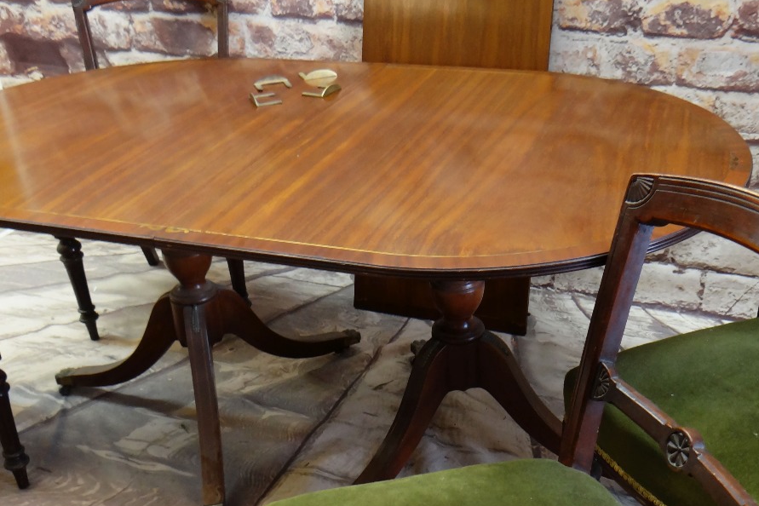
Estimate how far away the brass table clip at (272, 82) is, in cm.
163.7
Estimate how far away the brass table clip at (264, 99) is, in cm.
153.3
